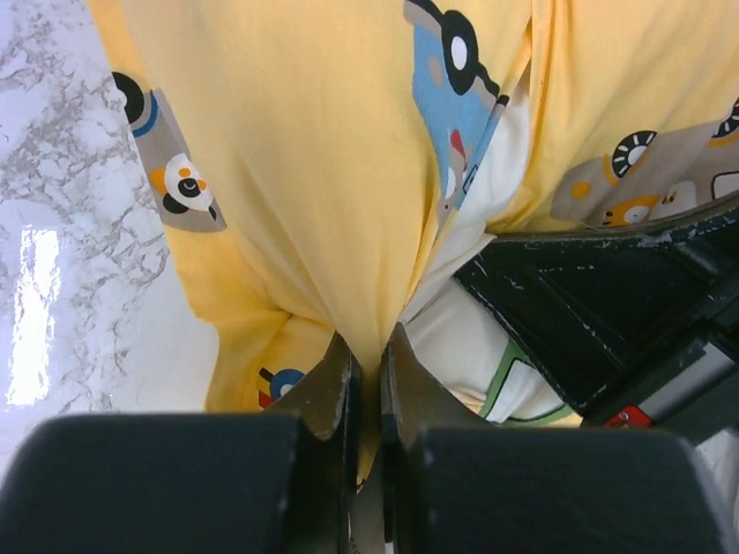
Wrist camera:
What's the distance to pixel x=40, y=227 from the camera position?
Around 7.3 inches
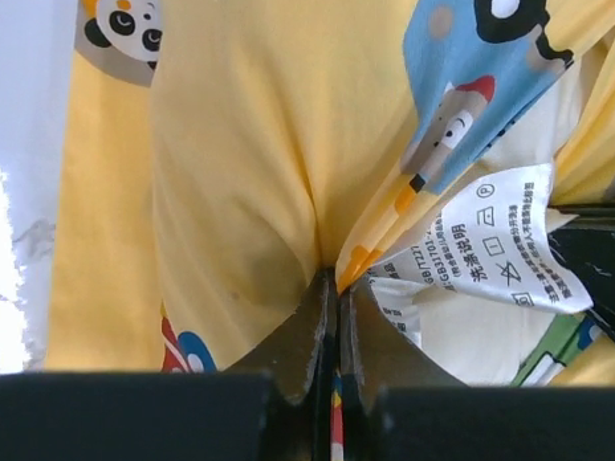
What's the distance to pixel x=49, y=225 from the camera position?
Around 7.5 inches
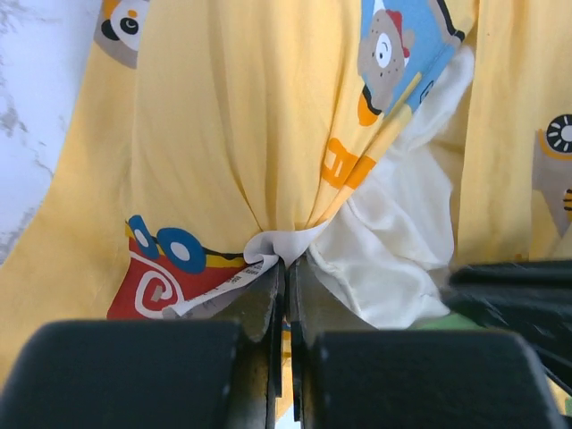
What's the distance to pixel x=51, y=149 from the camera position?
Around 5.8 inches
